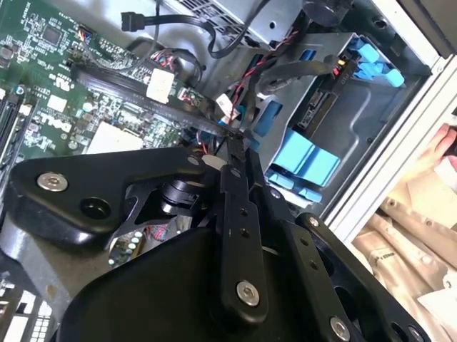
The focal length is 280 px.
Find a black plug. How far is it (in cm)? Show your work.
Pixel: (132, 21)
Edge pixels: (121, 22), (144, 22)
Size in pixels = 144 - 121 = 23 px
Real size ~ 1.8 cm
Depth = focal length * real size / size in pixels = 280 * 1.8 / 23 = 21.9 cm
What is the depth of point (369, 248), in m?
0.654
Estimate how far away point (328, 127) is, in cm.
26.4
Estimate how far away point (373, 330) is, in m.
0.077
